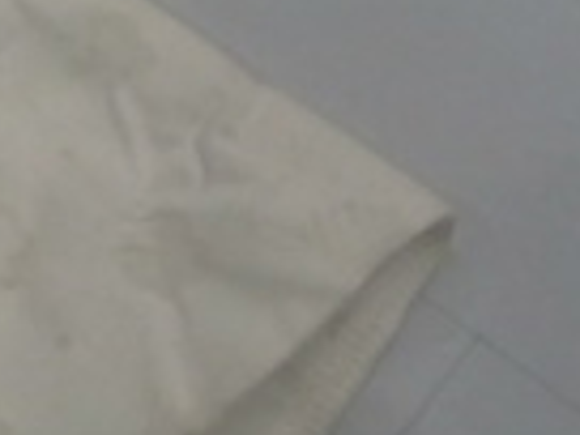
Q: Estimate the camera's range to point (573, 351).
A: 0.16 m.
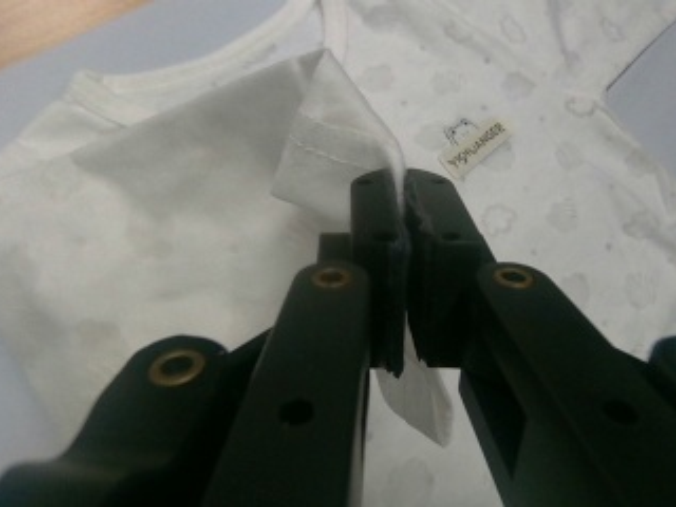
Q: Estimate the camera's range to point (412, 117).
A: 0.21 m.
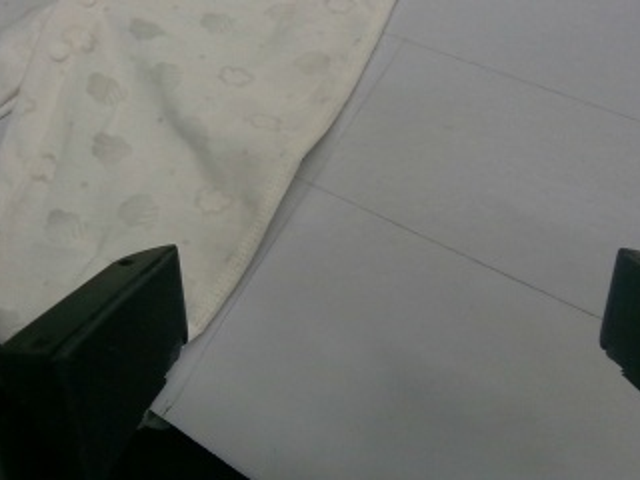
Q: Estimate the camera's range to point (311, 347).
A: 0.16 m.
